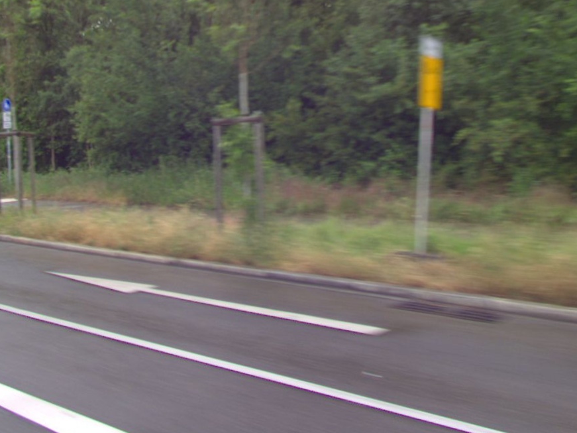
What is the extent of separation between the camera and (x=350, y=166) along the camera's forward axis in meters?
16.7

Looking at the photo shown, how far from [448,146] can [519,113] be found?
1.77 metres

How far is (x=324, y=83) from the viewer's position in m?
17.2

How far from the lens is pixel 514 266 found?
7.17 m

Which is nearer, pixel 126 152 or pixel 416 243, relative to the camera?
pixel 416 243

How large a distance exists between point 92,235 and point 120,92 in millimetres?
8526

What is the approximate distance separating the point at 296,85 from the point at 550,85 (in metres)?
6.19

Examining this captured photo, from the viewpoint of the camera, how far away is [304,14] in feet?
61.3

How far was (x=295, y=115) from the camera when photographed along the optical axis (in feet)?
55.5

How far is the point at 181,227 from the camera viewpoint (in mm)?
10079

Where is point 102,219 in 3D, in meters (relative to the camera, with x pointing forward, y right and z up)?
(11.23, -3.23, -0.05)

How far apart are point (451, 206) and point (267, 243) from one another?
553 cm

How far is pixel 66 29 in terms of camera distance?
97.3 feet

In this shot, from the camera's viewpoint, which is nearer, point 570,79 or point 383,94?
point 570,79

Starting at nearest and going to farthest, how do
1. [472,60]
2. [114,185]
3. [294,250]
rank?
1. [294,250]
2. [472,60]
3. [114,185]

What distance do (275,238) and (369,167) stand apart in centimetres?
779

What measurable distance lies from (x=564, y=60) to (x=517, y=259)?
33.0 ft

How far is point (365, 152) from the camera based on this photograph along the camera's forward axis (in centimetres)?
1704

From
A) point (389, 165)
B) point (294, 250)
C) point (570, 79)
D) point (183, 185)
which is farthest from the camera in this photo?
point (183, 185)

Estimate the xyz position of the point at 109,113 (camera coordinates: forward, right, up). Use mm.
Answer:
(20585, -5751, 3211)

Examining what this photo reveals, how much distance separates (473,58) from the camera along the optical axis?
585 inches

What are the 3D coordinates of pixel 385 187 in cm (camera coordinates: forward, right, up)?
(1469, 206, 63)

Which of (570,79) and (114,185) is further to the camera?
(114,185)
